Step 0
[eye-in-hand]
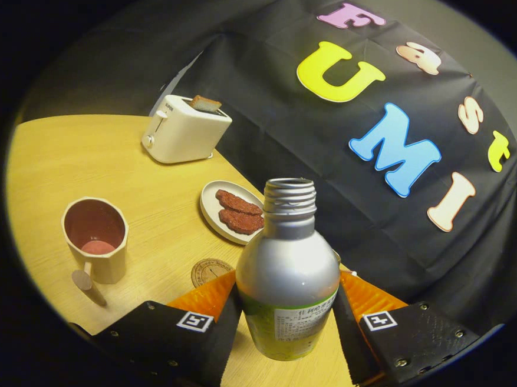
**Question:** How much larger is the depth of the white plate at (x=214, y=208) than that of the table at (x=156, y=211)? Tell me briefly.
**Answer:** Approximately 89 mm.

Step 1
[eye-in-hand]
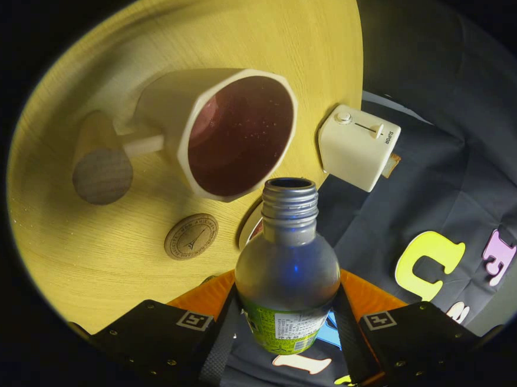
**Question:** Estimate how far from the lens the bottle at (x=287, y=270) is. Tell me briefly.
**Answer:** Roughly 89 mm.

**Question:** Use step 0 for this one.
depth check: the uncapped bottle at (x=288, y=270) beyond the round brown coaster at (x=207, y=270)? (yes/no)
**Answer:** No

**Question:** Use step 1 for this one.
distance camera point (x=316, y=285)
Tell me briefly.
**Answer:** Maybe 88 mm.

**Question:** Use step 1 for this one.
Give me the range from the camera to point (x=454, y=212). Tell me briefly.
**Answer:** I'd estimate 489 mm.

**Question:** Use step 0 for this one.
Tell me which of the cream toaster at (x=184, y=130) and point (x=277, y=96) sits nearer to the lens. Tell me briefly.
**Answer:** Going with the cream toaster at (x=184, y=130).

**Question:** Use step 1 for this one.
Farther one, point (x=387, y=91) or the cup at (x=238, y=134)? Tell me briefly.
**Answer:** The farther one is point (x=387, y=91).

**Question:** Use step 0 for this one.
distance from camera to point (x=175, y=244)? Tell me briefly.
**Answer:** About 294 mm from the camera.

